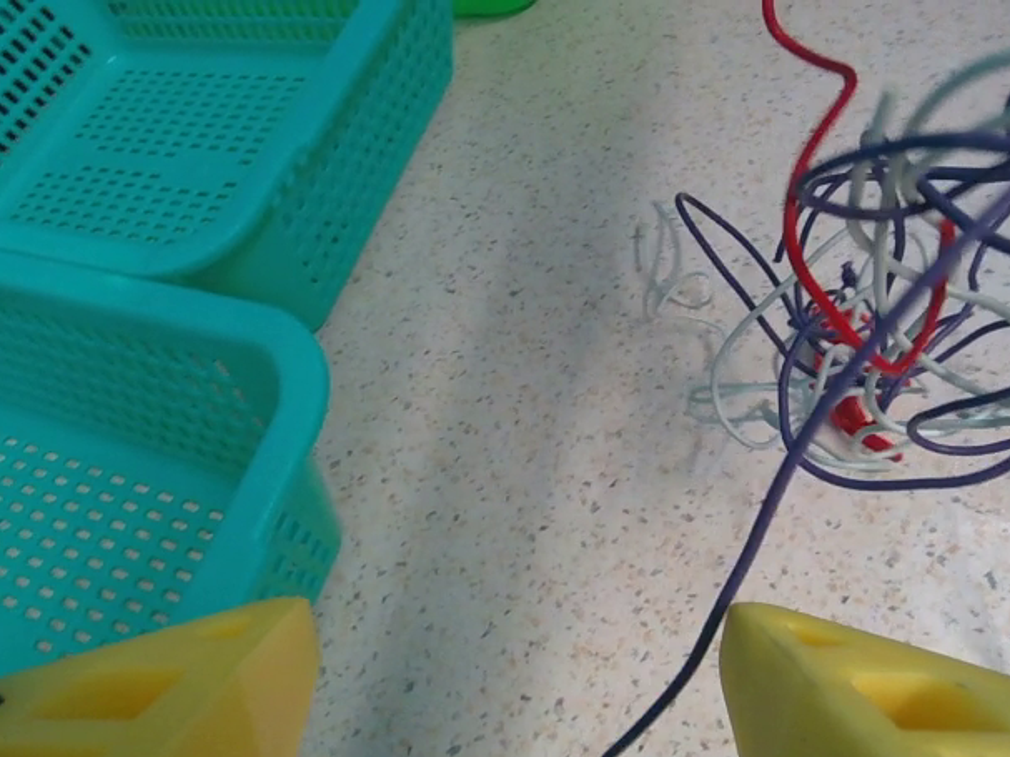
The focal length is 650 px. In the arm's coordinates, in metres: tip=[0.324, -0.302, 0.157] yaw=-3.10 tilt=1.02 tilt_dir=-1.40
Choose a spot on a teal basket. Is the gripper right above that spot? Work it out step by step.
Teal basket: pixel (215, 145)
Where the gripper would land: (609, 716)
Error right in the picture ≈ -0.221 m
Error up in the picture ≈ 0.318 m
Picture right, in the arm's axes = (cos(yaw), sin(yaw)) = (cos(-3.10), sin(-3.10)) = (-0.999, -0.042)
Picture up, in the arm's axes = (-sin(yaw), cos(yaw)) = (0.042, -0.999)
Move = error right × picture right + error up × picture up = -0.221 × (-0.999, -0.042) + 0.318 × (0.042, -0.999) = (0.234, -0.308) m
New position = tip + move = (0.324, -0.302) + (0.234, -0.308) = (0.558, -0.610) m
Length of the move = √(0.234² + (-0.308)²) = 0.387 m
Lined up (within 0.02 m)? 0.387 ≥ 0.02, so no
